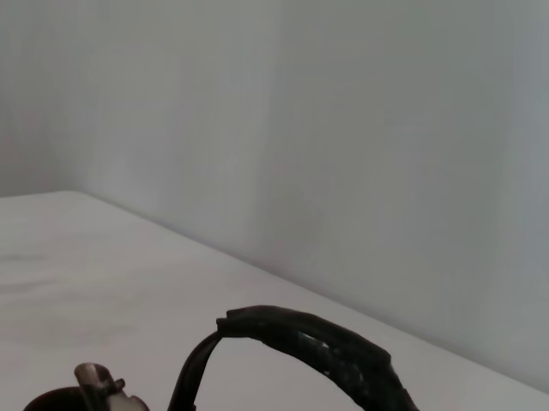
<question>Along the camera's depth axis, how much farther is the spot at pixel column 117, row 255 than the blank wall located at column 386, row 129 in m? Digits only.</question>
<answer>0.112</answer>
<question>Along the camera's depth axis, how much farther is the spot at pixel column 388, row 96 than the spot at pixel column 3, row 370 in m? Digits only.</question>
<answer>0.113</answer>
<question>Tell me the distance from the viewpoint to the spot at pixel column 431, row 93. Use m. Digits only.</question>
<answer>0.480</answer>
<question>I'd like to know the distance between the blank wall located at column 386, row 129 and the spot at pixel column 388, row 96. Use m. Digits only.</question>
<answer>0.032</answer>
